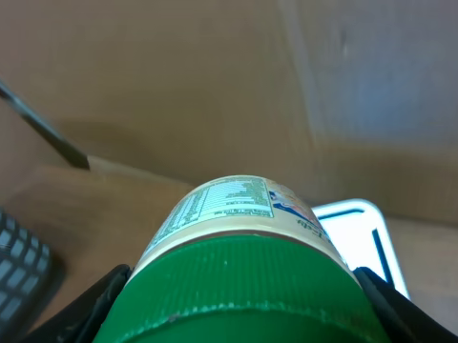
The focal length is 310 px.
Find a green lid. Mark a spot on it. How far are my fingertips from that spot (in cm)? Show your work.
Where the fingertips would meet: pixel (251, 283), depth ≈ 9.5 cm
Green lid: pixel (245, 289), depth ≈ 5.9 cm
Forward = object depth - fingertip depth = 5.9 - 9.5 = -3.6 cm
Right of the fingertips ≈ -0.1 cm
Down from the fingertips ≈ -1.2 cm
Straight-line distance = √(forward² + right² + down²) = √((-3.6)² + (-0.1)² + (-1.2)²) = 3.8 cm
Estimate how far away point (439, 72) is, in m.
0.221
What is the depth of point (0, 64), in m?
0.542
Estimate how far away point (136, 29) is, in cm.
32.6
